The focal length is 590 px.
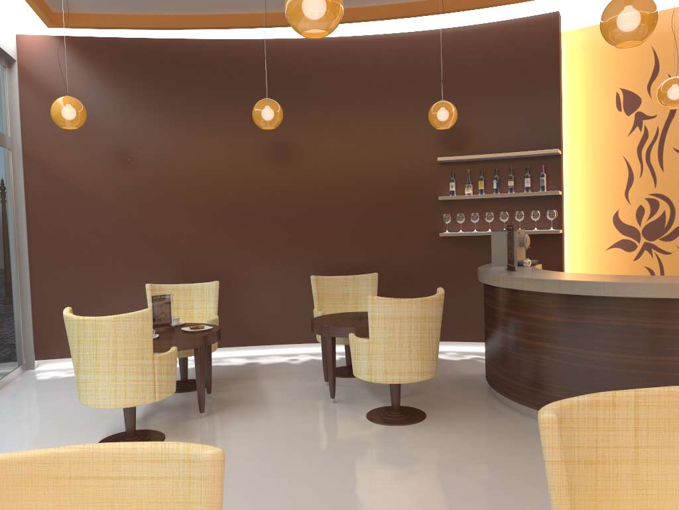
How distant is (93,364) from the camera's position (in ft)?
12.9

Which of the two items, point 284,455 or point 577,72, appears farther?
point 577,72

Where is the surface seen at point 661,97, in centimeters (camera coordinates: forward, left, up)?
(532, -291, 142)

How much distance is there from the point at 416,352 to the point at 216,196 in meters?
3.69

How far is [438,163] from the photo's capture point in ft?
22.9

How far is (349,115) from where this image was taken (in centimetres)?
710

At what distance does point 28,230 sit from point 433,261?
15.5ft

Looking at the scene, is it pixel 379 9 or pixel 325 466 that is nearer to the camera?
pixel 325 466

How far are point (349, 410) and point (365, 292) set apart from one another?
1.77 m

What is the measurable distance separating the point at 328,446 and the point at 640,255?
466 centimetres

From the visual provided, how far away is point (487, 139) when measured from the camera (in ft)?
22.4

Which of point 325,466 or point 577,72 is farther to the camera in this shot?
point 577,72

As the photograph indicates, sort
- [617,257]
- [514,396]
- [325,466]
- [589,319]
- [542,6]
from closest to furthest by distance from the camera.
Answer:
1. [325,466]
2. [589,319]
3. [514,396]
4. [542,6]
5. [617,257]

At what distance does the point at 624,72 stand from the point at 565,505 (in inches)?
256

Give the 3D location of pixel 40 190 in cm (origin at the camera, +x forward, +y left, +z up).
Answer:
(673, 342, 73)

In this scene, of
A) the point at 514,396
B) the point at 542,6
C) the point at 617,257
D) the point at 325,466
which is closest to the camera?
the point at 325,466

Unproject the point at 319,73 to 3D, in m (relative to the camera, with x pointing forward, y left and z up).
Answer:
(7.09, 0.24, 2.19)

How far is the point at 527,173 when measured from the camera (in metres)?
6.55

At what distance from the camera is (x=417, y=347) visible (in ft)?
14.3

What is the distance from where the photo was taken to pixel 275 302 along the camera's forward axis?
23.6ft

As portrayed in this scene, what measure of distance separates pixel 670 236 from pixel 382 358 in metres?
4.19

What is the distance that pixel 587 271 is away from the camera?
7168 mm

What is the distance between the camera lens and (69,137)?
676 cm
